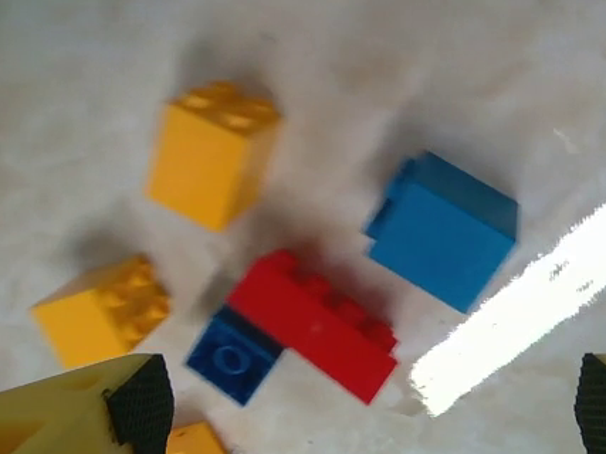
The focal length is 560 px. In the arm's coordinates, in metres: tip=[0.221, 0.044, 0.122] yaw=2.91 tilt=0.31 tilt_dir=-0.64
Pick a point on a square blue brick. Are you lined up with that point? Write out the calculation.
Square blue brick: pixel (443, 229)
Going straight down, the gripper lands at: (451, 199)
Offset right in the picture ≈ -0.002 m
Offset up in the picture ≈ -0.009 m
Picture right, in the arm's axes = (cos(yaw), sin(yaw)) = (cos(2.91), sin(2.91)) = (-0.973, 0.230)
Picture up, in the arm's axes = (-sin(yaw), cos(yaw)) = (-0.230, -0.973)
Move = offset right * picture right + offset up * picture up = -0.002 * (-0.973, 0.230) + (-0.009) * (-0.230, -0.973) = (0.004, 0.008) m
Goal = tip + move = (0.221, 0.044) + (0.004, 0.008) = (0.225, 0.052) m
Distance to move = sqrt(0.004^2 + 0.008^2) = 0.009 m
Lined up (within 0.02 m)? 0.009 < 0.02, so yes
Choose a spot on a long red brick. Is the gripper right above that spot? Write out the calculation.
Long red brick: pixel (315, 324)
Going straight down, the gripper lands at: (451, 199)
Offset right in the picture ≈ -0.047 m
Offset up in the picture ≈ -0.051 m
Picture right, in the arm's axes = (cos(yaw), sin(yaw)) = (cos(2.91), sin(2.91)) = (-0.973, 0.230)
Picture up, in the arm's axes = (-sin(yaw), cos(yaw)) = (-0.230, -0.973)
Move = offset right * picture right + offset up * picture up = -0.047 * (-0.973, 0.230) + (-0.051) * (-0.230, -0.973) = (0.057, 0.039) m
Goal = tip + move = (0.221, 0.044) + (0.057, 0.039) = (0.278, 0.083) m
Distance to move = sqrt(0.057^2 + 0.039^2) = 0.069 m
Lined up (within 0.02 m)? 0.069 >= 0.02, so no
